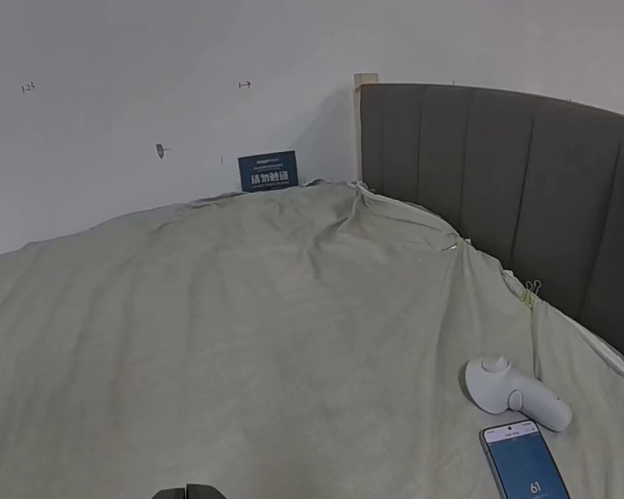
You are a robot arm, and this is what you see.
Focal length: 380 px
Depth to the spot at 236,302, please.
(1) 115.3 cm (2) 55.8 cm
(2)
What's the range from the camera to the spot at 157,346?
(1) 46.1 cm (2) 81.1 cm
(1)
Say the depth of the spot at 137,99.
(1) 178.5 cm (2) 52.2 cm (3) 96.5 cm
(3)
